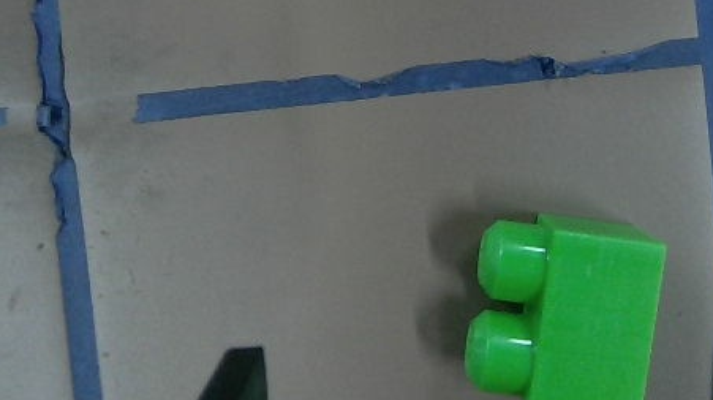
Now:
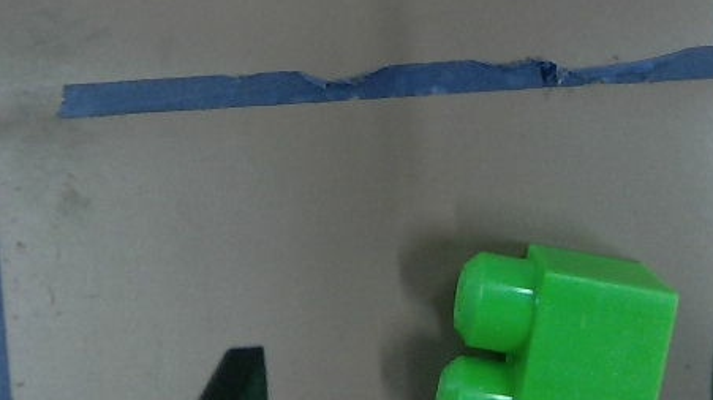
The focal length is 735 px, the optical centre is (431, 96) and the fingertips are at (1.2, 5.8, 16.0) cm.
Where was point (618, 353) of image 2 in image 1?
[618, 296]
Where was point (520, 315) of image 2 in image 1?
[535, 268]
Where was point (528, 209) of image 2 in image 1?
[536, 183]
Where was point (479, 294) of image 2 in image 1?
[499, 254]
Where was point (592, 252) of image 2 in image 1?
[591, 217]
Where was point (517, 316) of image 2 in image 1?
[532, 270]
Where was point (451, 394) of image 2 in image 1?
[479, 342]
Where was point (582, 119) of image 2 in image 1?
[578, 105]
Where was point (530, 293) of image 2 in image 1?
[542, 251]
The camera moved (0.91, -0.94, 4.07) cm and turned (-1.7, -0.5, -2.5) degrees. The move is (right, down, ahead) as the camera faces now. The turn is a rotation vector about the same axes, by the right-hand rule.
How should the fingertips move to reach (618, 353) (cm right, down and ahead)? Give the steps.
In image 1: (618, 296)
Lens distortion: small
Corrected for the turn = (618, 296) rotated by (1.7, 0.5, 2.5) degrees = (615, 281)
Disparity in y = 281 - 353 = -72 px
Pixels from centre = 281 - 96 = 185 px
Depth = (focal length * move down - pixels from centre * move ahead) / disparity = (735 * (-0.94) - 185 * 4.07) / (-72) = (-690.9 - 752.95) / (-72) = -1443.85 / (-72) = 20.1 cm
Right of the camera = (x - centre x) * depth / focal length = (618 - 431) * 20.1 / 735 = 5.1 cm
Down from the camera = (y - centre y) * depth / focal length = (353 - 96) * 20.1 / 735 = 7.0 cm
From the fingertips = (right, down, depth) - fingertips = (5.1, 7.0, 20.1) - (1.2, 5.8, 16.0) = (3.9, 1.2, 4.1) cm
Between the fingers? no
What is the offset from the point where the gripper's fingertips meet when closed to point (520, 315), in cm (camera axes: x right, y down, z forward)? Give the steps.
In image 1: (535, 268)
Lens distortion: small
Corrected for the turn = (535, 268) rotated by (1.7, 0.5, 2.5) degrees = (534, 250)
Disparity in y = 250 - 315 = -65 px
Pixels from centre = 250 - 96 = 154 px
Depth = (focal length * move down - pixels from centre * move ahead) / disparity = (735 * (-0.94) - 154 * 4.07) / (-65) = (-690.9 - 626.78) / (-65) = -1317.68 / (-65) = 20.3 cm
Right of the camera = (x - centre x) * depth / focal length = (520 - 431) * 20.3 / 735 = 2.5 cm
Down from the camera = (y - centre y) * depth / focal length = (315 - 96) * 20.3 / 735 = 6.0 cm
From the fingertips = (right, down, depth) - fingertips = (2.5, 6.0, 20.3) - (1.2, 5.8, 16.0) = (1.3, 0.2, 4.3) cm
Between the fingers? no
